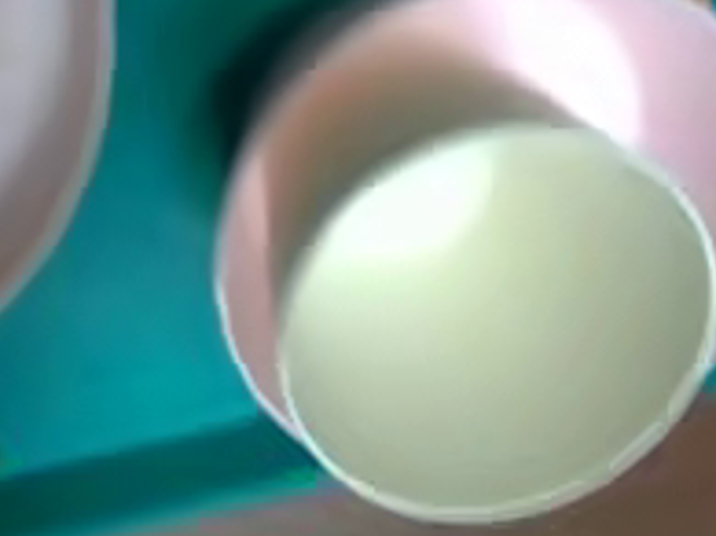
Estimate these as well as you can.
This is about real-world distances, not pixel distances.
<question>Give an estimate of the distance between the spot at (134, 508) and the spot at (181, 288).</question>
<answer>Approximately 60 mm.</answer>
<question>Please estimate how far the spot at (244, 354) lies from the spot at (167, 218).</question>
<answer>Approximately 51 mm.</answer>
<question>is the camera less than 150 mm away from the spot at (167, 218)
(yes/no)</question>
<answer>No.</answer>
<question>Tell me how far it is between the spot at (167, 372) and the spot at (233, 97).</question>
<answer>Approximately 75 mm.</answer>
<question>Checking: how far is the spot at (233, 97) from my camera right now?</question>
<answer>Approximately 268 mm.</answer>
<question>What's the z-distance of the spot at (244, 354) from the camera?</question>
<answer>Approximately 243 mm.</answer>
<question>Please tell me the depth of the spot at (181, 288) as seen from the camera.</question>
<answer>Approximately 289 mm.</answer>
